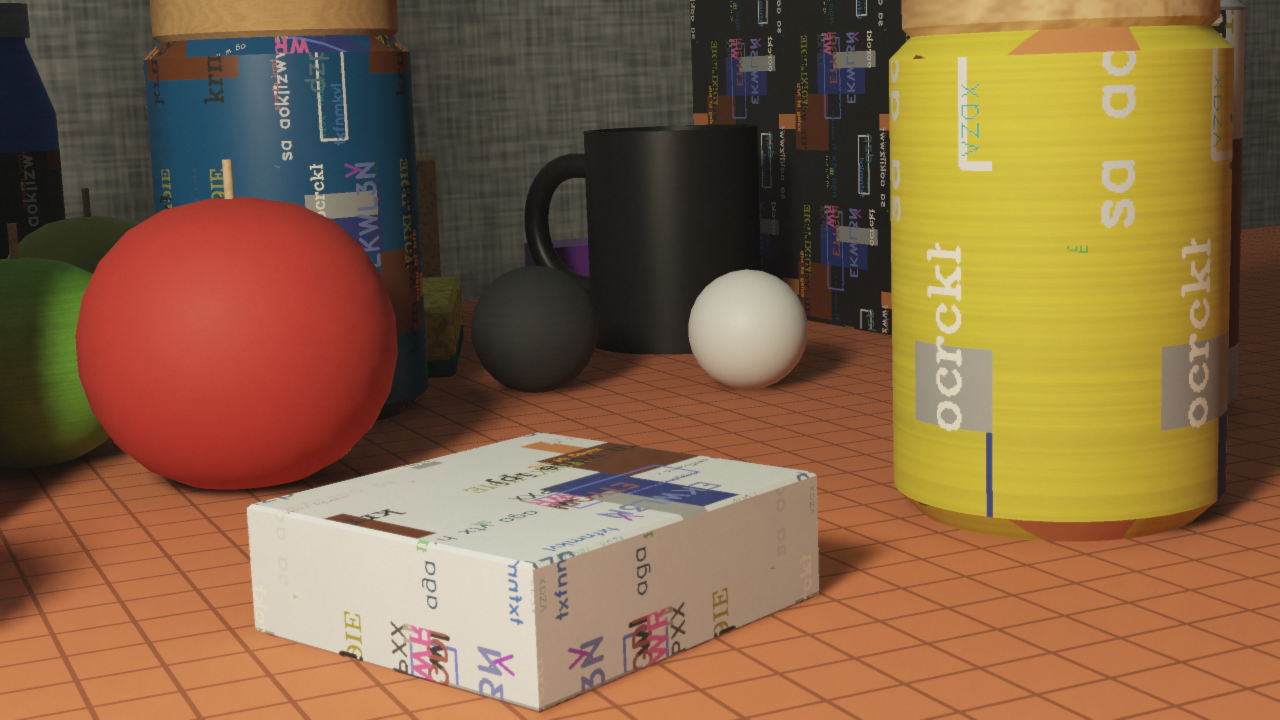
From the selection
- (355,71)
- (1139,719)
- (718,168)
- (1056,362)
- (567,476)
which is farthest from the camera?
(718,168)

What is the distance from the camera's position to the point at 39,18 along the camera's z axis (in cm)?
104.1

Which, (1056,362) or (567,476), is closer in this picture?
(567,476)

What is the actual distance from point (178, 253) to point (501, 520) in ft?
0.510

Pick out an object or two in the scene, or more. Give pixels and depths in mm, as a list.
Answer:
- jar [1061,264]: 372 mm
- box [534,563]: 290 mm

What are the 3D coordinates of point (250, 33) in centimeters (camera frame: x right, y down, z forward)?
(-11.5, -9.7, 52.0)

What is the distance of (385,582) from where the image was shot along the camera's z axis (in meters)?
0.314

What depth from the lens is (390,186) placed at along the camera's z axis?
0.544 metres

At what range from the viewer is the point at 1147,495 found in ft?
1.249

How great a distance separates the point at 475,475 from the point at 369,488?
2.2 cm

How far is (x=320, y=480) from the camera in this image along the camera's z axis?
0.474m

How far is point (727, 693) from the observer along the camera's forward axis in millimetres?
300

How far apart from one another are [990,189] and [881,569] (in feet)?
0.276

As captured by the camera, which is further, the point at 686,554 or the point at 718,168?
the point at 718,168

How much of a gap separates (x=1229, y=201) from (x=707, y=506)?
0.489ft

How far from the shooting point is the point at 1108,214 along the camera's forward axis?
0.370 m

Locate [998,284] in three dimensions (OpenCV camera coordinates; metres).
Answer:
(0.077, -0.016, 0.378)

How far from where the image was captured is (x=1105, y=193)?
14.52 inches
